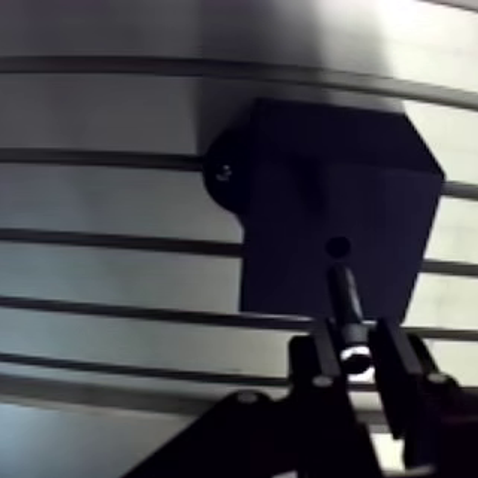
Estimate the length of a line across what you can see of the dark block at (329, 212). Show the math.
Real size ≈ 7.4 cm
Endpoints: (247, 205), (433, 221)
Size in pixels = sqrt((433 - 247)^2 + (221 - 205)^2) = 187 px
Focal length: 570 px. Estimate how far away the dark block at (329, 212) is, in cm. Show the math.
Distance = focal length * real size / size in pixels = 570 * 7.4 / 187 = 22.6 cm
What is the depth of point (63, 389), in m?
0.381
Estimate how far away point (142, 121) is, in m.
0.268
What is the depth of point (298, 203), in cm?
21.6
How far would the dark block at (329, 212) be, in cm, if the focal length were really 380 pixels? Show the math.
Distance = focal length * real size / size in pixels = 380 * 7.4 / 187 = 15.0 cm
